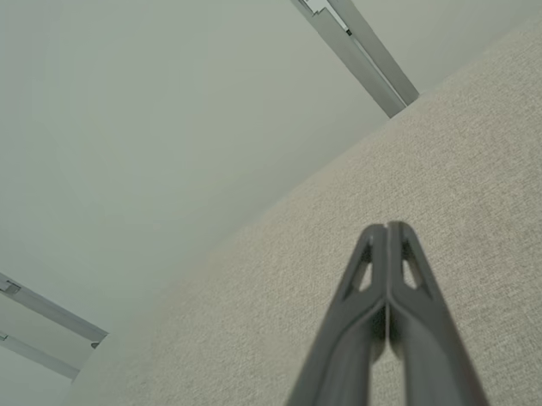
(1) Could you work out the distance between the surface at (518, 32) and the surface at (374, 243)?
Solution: approximately 390mm
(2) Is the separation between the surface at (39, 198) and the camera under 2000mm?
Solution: yes
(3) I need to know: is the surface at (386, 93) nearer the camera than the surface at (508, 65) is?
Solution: no
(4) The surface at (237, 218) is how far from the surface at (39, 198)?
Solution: approximately 415mm
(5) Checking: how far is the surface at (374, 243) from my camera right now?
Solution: approximately 94mm
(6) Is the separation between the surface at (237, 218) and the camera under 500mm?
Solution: no
